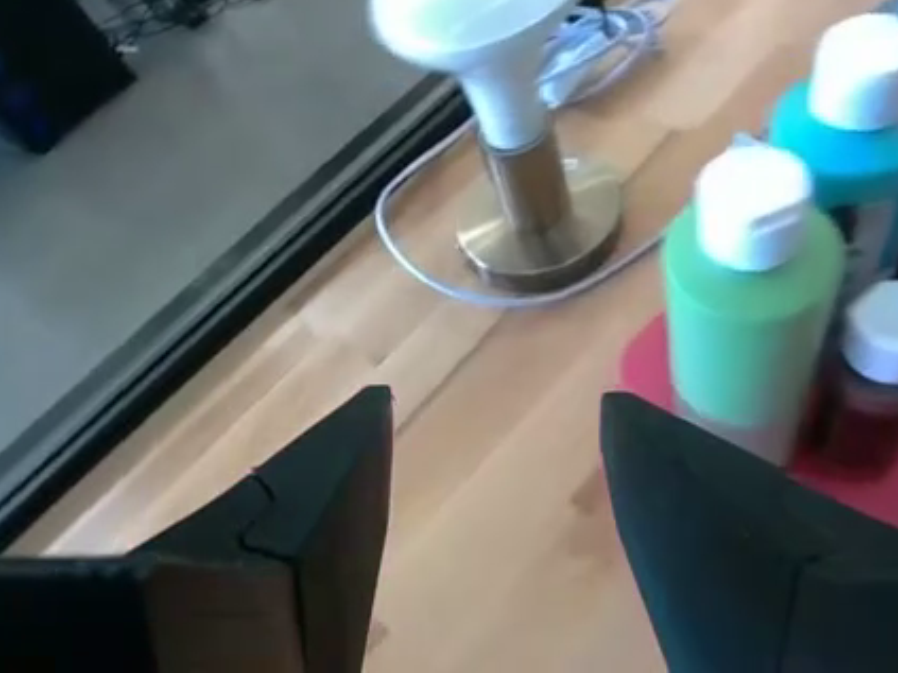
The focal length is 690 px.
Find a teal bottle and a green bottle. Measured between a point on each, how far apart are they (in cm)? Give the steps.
Teal bottle: pixel (860, 119), depth ≈ 20.0 cm
Green bottle: pixel (752, 257), depth ≈ 18.4 cm
Offset in the image plane ≈ 5.7 cm
Depth offset = 20.0 − 18.4 = 1.6 cm
Total distance = √(offset in the image plane² + depth offset²) = √(5.7² + 1.6²) = 5.9 cm
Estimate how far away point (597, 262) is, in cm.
37.7
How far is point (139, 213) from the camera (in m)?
2.078
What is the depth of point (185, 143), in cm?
221.5
